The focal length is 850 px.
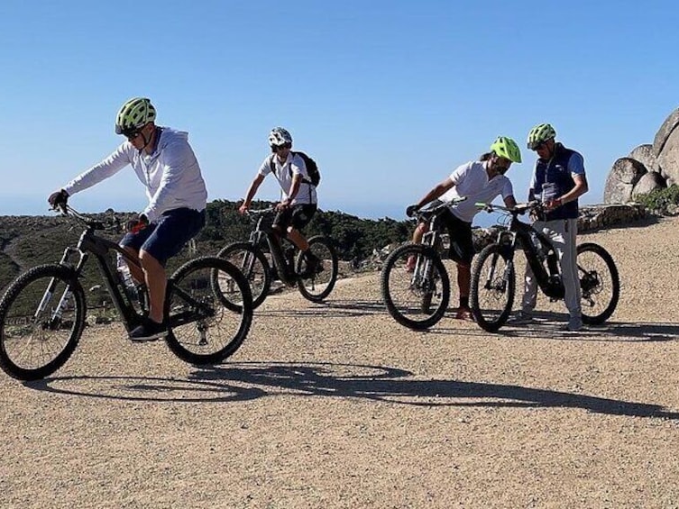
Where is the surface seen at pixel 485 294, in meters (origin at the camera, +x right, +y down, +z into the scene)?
(1.42, 0.39, 8.23)

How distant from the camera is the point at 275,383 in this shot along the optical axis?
6.12 m

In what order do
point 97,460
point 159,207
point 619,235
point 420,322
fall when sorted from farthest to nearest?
point 619,235
point 420,322
point 159,207
point 97,460

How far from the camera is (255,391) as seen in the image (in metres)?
5.87

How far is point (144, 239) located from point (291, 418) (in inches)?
77.5

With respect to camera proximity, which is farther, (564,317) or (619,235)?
(619,235)

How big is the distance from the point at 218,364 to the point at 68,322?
3.94ft

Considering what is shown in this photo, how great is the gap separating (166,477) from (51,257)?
945 inches

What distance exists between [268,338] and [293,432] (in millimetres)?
2843

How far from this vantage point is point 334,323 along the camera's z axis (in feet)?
28.0

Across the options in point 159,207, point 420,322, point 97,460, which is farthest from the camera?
point 420,322

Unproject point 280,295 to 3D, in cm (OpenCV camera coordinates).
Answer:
(-73, 50, 1048)

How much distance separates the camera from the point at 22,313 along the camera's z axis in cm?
586

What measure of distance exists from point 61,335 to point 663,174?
23.8m

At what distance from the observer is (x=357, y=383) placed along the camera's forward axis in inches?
242

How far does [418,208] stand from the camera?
838 centimetres

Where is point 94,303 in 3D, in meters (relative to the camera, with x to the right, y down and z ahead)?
(-2.26, 0.45, 7.81)

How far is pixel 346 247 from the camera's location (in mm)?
16297

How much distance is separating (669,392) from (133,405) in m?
3.64

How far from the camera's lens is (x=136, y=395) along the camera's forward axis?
5727mm

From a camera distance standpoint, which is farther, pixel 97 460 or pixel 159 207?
pixel 159 207

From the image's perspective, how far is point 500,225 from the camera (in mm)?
8379

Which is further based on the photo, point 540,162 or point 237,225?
point 237,225
